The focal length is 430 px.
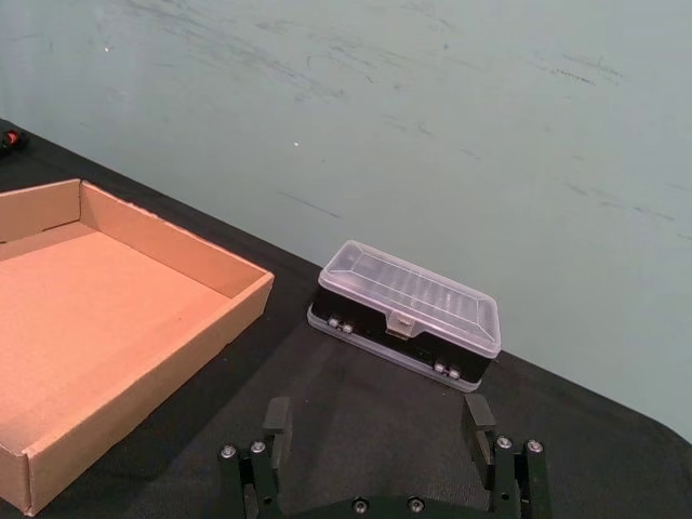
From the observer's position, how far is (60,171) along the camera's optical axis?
0.45 m

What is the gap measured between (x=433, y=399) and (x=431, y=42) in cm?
47.9

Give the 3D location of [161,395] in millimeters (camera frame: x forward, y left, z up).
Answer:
(245, 106, -78)

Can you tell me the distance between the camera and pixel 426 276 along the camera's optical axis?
39.3 centimetres

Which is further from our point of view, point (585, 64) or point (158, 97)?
point (158, 97)

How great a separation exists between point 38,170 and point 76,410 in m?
0.33

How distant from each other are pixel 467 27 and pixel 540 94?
0.427ft

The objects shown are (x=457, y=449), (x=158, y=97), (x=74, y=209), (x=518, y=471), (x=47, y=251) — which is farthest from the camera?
(x=158, y=97)

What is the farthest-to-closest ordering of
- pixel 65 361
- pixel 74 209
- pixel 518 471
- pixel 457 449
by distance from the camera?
pixel 74 209
pixel 457 449
pixel 65 361
pixel 518 471

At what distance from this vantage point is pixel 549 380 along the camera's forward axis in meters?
0.40

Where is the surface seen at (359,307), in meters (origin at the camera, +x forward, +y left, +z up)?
(0.342, -0.011, -0.038)

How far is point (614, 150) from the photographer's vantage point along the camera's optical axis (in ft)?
1.80

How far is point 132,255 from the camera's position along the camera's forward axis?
1.195 feet

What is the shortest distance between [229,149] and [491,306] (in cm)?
53.9

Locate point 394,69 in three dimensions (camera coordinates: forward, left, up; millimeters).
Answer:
(606, -70, 273)

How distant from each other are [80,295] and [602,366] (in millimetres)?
696

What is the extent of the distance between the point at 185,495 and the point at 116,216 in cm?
25.2

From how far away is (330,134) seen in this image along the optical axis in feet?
2.20

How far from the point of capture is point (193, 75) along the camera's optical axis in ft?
2.34

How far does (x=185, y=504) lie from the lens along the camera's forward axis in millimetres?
207

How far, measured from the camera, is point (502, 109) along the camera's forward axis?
57.7 cm

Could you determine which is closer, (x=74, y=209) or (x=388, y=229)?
(x=74, y=209)
